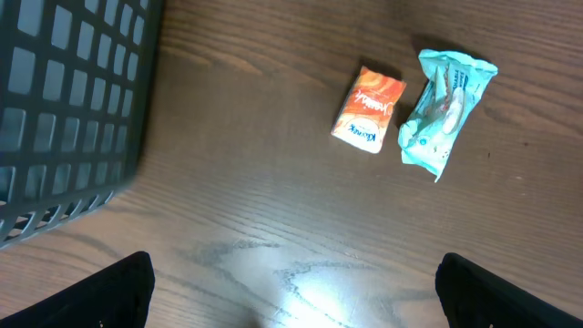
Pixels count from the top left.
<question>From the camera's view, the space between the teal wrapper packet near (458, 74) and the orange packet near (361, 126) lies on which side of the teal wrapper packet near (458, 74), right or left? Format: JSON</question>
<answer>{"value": "left"}</answer>
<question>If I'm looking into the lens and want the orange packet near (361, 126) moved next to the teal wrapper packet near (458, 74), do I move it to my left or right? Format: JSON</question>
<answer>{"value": "left"}</answer>
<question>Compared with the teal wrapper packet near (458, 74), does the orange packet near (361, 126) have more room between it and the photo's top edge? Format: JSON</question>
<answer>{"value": "yes"}</answer>
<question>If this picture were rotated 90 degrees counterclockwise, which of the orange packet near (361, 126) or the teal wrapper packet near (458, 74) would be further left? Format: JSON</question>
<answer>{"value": "the teal wrapper packet"}</answer>
